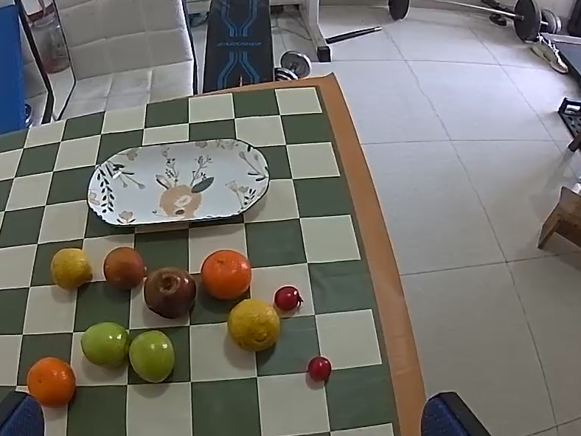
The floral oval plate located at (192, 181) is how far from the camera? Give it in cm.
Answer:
66.5
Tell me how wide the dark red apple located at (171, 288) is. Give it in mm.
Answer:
61
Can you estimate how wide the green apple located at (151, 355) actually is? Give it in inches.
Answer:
2.0
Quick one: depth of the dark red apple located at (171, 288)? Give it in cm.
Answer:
52.8
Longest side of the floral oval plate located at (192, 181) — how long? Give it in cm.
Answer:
26.9
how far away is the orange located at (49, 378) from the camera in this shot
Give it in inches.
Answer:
19.3
